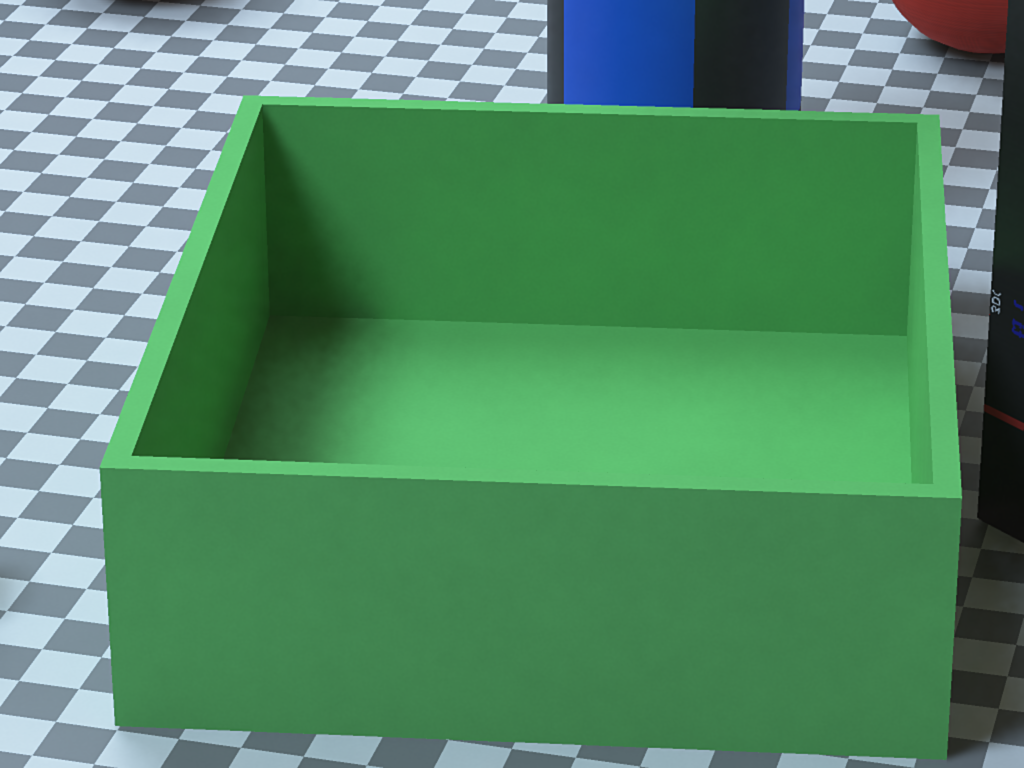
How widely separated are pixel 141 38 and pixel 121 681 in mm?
400

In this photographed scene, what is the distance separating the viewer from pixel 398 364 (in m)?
0.926

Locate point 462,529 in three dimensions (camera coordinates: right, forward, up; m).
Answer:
(-0.010, 0.752, -0.030)

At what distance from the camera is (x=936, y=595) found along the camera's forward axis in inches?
29.51

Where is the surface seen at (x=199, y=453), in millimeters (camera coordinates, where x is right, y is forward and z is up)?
(-71, 845, -16)

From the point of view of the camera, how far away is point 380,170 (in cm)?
93.2

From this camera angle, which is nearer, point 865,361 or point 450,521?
point 450,521

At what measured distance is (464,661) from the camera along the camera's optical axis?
766mm

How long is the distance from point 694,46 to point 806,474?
13.3 cm

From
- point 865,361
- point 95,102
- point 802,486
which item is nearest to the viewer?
point 802,486

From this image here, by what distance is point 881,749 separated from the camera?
76.7cm

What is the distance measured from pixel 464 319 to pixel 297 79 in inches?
7.16

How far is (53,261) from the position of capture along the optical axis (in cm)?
99.0

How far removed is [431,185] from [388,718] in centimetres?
19.9

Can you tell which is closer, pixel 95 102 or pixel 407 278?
pixel 407 278

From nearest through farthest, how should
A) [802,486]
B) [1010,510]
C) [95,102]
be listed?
[802,486] < [1010,510] < [95,102]

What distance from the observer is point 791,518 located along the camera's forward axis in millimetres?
744

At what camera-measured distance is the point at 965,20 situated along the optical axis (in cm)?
109.6

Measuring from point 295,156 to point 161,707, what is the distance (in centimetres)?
20.0

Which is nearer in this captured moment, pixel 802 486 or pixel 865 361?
pixel 802 486

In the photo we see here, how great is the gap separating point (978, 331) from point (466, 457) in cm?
15.0

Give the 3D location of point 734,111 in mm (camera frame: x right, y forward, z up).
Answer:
(55, 921, 68)

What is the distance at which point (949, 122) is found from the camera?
1.074m
